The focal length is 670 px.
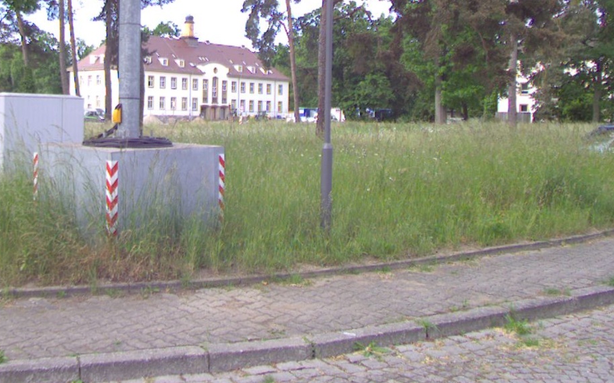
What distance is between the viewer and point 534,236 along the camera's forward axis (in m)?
8.43

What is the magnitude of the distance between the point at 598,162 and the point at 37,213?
8.62 metres

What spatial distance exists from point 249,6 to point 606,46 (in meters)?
34.3

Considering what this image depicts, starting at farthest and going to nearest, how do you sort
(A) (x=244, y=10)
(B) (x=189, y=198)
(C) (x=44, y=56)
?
(A) (x=244, y=10), (C) (x=44, y=56), (B) (x=189, y=198)

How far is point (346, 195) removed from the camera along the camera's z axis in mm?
7884

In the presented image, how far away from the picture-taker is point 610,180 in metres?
10.8

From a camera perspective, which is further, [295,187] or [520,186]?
[520,186]

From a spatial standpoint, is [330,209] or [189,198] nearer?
[189,198]

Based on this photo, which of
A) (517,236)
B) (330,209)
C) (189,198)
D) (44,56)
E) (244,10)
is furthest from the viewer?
(244,10)

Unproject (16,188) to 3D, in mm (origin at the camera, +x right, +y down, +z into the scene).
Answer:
(-2558, 1, 5570)

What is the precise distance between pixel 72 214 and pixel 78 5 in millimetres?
54149

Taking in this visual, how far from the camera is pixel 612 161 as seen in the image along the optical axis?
1190 cm

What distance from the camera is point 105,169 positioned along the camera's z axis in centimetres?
565

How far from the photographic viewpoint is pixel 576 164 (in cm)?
993

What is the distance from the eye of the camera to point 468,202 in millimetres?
8637

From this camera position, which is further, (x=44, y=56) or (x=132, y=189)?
(x=44, y=56)

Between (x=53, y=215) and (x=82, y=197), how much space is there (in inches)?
11.7

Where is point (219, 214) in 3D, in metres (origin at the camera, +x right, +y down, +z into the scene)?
(-0.85, 0.22, 6.43)

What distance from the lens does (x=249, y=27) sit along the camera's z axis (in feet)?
229

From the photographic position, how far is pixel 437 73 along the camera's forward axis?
66.0 m

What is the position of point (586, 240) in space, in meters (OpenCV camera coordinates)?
(3.21, 0.52, 8.80)

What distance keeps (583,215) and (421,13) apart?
13158 millimetres

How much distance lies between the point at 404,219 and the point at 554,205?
2480 millimetres
